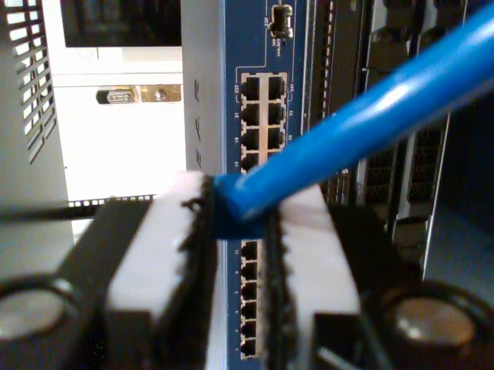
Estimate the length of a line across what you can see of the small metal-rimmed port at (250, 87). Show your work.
Real span ≈ 1.2 cm
Opposite edges: (250, 77), (250, 100)
Span in pixels = 100 - 77 = 23 px
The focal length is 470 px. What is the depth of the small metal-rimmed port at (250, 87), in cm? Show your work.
Distance from the camera = focal length * real span / span in pixels = 470 * 1.2 / 23 = 24.5 cm
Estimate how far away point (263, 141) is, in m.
0.265
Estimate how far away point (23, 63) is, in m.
0.458
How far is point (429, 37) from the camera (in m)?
0.253
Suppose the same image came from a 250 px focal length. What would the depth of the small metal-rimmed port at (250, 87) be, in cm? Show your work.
Distance from the camera = focal length * real span / span in pixels = 250 * 1.2 / 23 = 13.0 cm
